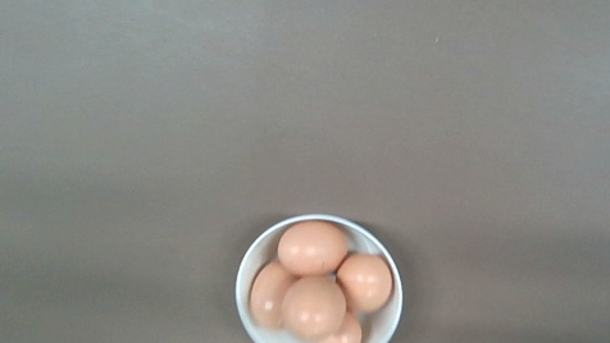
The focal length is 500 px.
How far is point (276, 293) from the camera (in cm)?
35.8
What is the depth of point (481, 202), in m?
0.379
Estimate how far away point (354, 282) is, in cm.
35.2
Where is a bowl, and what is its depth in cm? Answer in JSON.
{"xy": [319, 295], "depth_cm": 33.5}
